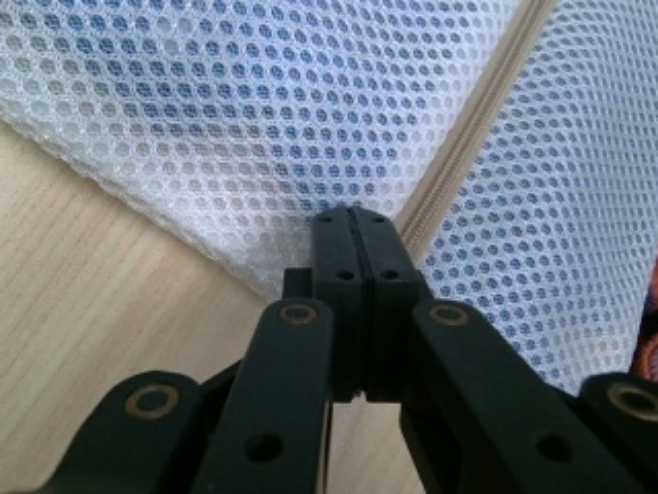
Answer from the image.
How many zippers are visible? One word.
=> One
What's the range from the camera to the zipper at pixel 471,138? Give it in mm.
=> 124 mm.
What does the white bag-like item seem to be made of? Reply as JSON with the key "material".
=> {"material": "mesh fabric"}
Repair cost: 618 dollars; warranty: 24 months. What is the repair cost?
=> The repair cost is 618 dollars.
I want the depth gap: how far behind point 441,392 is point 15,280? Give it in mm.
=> 27 mm.
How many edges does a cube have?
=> Twelve edges
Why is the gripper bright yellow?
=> The gripper is actually black, not yellow.
